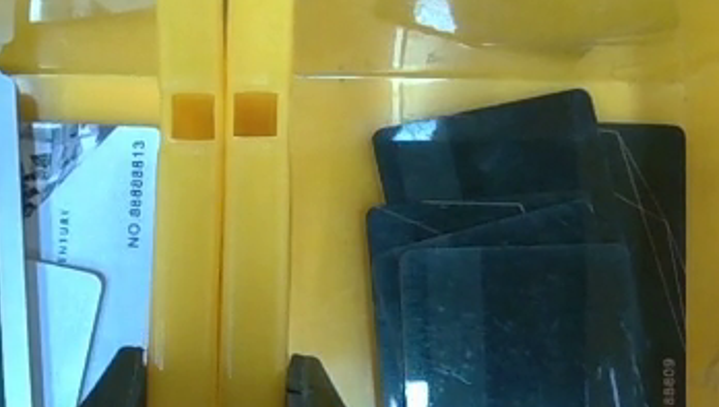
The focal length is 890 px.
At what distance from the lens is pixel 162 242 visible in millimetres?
131

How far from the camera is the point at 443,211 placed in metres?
0.205

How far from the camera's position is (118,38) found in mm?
178

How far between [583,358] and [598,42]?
0.226 ft

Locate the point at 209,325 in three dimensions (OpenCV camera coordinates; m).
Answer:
(-0.022, 0.018, 0.130)

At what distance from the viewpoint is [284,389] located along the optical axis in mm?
131

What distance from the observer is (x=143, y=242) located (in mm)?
203

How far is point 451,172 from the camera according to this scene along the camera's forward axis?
207 mm

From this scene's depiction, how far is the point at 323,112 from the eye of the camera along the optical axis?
208 millimetres

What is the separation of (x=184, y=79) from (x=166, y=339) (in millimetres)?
40

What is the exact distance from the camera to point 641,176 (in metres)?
0.214

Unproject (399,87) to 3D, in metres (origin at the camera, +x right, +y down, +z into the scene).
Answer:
(0.009, -0.027, 0.212)

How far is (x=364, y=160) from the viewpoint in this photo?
0.688 ft

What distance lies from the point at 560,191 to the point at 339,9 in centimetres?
7.2

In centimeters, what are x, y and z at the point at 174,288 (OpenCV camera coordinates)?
(-2.8, 1.3, 13.0)

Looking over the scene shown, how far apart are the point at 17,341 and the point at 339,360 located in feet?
0.241

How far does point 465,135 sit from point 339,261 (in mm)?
41

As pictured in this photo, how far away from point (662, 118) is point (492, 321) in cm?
6.4
